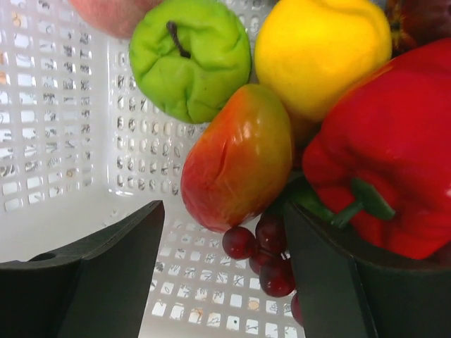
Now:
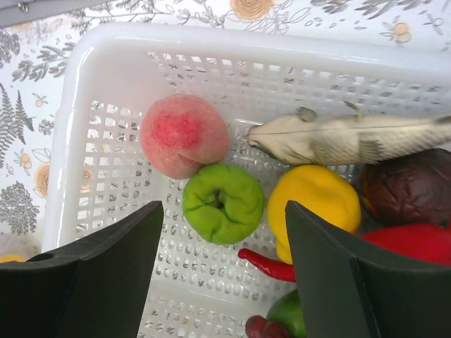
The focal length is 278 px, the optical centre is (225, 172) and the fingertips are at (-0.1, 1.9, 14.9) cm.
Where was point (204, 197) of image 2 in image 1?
[157, 45]
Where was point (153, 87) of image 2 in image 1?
out of view
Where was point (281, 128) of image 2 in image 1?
out of view
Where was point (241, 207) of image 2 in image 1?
[215, 42]
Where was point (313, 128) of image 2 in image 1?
out of view
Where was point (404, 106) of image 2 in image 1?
out of view
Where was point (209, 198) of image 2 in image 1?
[166, 45]
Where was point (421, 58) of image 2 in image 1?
out of view
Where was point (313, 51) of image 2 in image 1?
out of view
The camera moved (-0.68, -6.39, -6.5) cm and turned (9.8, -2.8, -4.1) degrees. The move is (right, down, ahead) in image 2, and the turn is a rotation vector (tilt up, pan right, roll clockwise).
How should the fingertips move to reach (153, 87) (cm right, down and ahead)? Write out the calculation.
Match in image 1: out of view, so can't triangulate
Estimated depth ≈ 22.5 cm
Right of the camera = (x - centre x) * depth / focal length = (153 - 225) * 22.5 / 278 = -5.8 cm
Down from the camera = (y - centre y) * depth / focal length = (87 - 172) * 22.5 / 278 = -6.9 cm
From the fingertips = (right, down, depth) - fingertips = (-5.8, -6.9, 22.5) - (-0.1, 1.9, 14.9) = (-5.7, -8.8, 7.6) cm
Is that point where the fingertips would close? no
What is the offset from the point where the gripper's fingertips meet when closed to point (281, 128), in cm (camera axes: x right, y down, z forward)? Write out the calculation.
Match in image 1: out of view, so can't triangulate
Estimated depth ≈ 21.9 cm
Right of the camera = (x - centre x) * depth / focal length = (281 - 225) * 21.9 / 278 = 4.4 cm
Down from the camera = (y - centre y) * depth / focal length = (128 - 172) * 21.9 / 278 = -3.5 cm
From the fingertips = (right, down, depth) - fingertips = (4.4, -3.5, 21.9) - (-0.1, 1.9, 14.9) = (4.5, -5.4, 7.0) cm
Is that point where the fingertips would close? no
